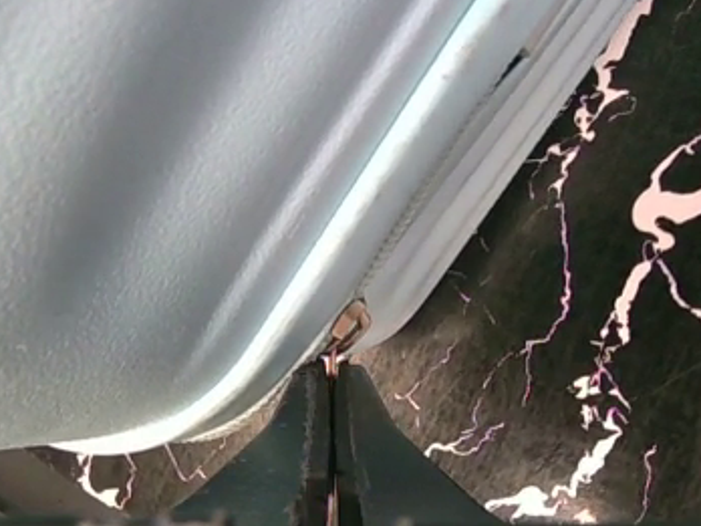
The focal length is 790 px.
The luggage at 93,93 lies at roughly 9 cm from the camera.
Of the pair point 178,45 and point 200,343, the one farther out is point 200,343.
Comparing point 139,504 and point 631,424, the more distant object is point 139,504.
Between point 693,192 and point 75,121, the nearer to the camera turns out to be point 75,121.
Straight-line distance, the luggage at 93,93 to point 200,343: 5 cm.
The vector from point 172,236 to point 178,45 has a length of 3 cm.
